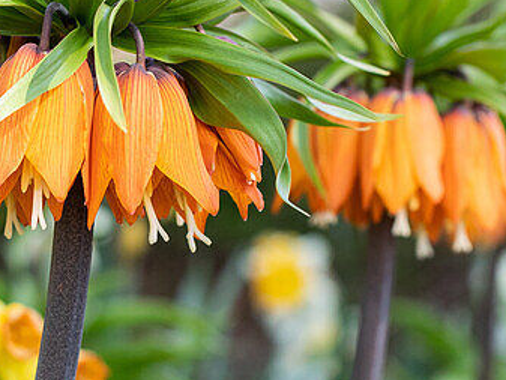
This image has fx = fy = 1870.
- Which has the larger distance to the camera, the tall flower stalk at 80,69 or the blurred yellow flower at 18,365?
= blurred yellow flower
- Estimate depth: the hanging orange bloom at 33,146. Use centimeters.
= 55.6
